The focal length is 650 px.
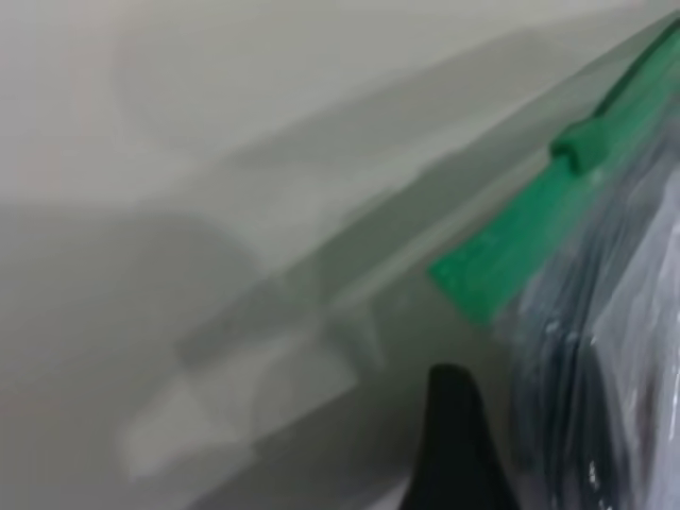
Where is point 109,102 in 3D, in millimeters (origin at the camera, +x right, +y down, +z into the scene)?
(-40, -27, 109)

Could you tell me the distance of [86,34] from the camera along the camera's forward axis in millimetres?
109

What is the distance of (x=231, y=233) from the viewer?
11.9cm

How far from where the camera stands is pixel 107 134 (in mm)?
109

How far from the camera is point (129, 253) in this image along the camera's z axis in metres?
0.11

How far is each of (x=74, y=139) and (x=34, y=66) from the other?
1.3 centimetres

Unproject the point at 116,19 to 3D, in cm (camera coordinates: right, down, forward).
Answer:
(-3.9, -4.1, 11.2)

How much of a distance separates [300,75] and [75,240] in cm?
5.2

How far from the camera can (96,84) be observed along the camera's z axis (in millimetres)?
109

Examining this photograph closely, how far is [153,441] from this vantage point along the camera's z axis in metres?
0.11

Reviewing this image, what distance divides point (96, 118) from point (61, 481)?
5.8 cm

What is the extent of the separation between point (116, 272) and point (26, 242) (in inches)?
0.55

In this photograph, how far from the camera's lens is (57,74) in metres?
0.10

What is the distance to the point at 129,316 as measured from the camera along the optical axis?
10.8 centimetres

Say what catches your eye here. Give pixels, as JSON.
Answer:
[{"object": "bag", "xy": [627, 352]}]
